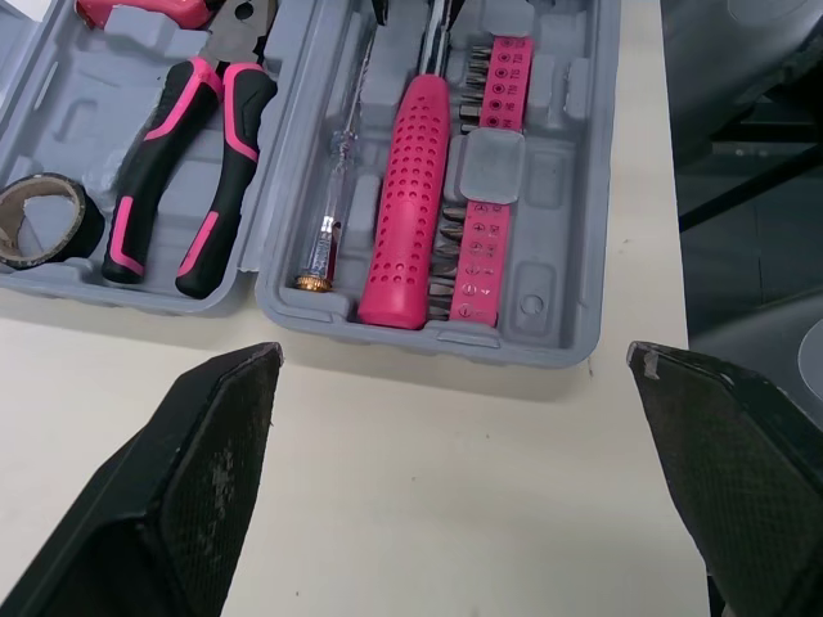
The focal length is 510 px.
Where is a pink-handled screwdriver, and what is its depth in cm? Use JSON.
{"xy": [395, 292], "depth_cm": 17.1}
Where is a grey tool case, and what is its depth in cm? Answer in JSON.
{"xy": [81, 86], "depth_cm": 22.4}
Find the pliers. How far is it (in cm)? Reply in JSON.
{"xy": [226, 67], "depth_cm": 21.4}
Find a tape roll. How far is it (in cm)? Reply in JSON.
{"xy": [81, 238], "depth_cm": 19.3}
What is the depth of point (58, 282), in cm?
17.9
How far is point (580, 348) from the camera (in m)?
0.16
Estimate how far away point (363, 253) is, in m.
0.19
